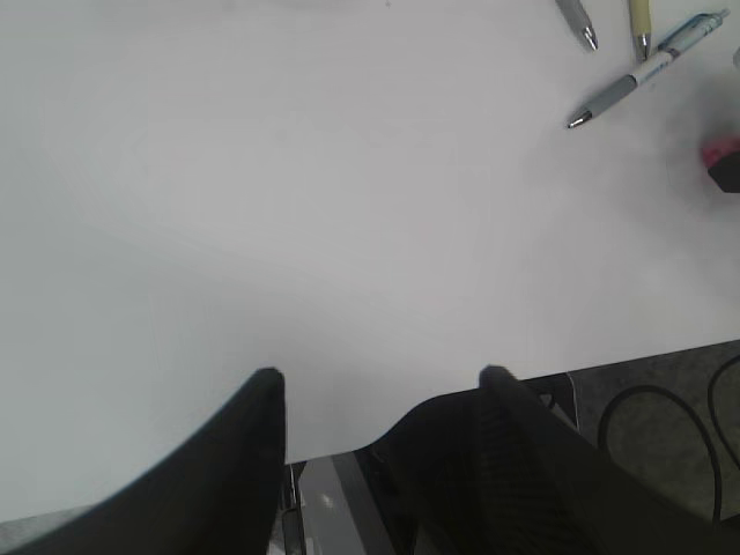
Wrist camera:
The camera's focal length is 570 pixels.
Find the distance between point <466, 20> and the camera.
37.8 cm
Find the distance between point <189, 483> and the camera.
7.7 cm
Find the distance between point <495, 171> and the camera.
38.3 cm
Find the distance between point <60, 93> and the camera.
33.5 cm
